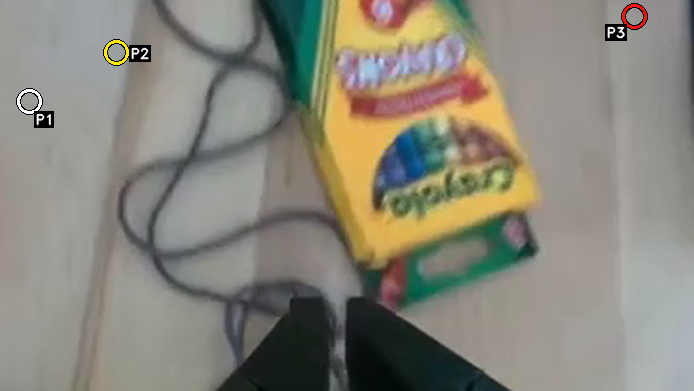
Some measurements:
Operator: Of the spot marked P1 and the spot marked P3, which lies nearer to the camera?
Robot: the spot marked P1
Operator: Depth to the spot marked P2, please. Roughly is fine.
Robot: 181 millimetres
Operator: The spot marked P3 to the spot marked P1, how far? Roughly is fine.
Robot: 239 millimetres
